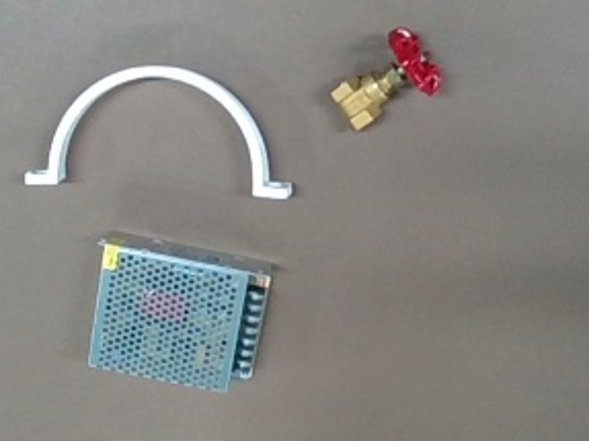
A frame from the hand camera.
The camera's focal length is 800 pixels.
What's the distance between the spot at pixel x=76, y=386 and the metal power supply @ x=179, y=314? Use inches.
4.9
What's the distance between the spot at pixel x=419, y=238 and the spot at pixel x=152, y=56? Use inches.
9.6
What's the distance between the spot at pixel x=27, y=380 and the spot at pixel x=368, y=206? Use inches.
12.3
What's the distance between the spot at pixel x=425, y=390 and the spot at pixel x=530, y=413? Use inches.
3.4
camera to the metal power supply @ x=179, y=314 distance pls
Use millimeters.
594
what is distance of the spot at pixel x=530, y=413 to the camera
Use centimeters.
64.1
